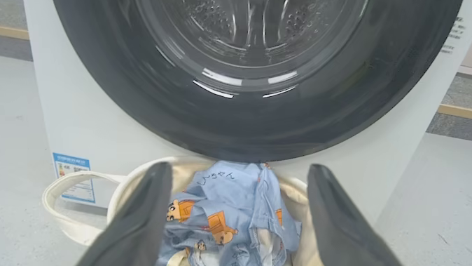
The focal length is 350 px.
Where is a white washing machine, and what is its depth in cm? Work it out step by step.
Location: (246, 14)
Edges: (33, 60), (461, 60)
Span in the image = 461 - 33 = 428 px
Physical span ≈ 61.5 cm
Depth = focal length · physical span / span in the image = 350 · 61.5 / 428 = 50.3 cm
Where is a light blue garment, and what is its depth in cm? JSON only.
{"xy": [231, 222], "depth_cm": 44.6}
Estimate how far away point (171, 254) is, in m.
0.499
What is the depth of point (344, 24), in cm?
44.7
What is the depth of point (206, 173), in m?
0.514
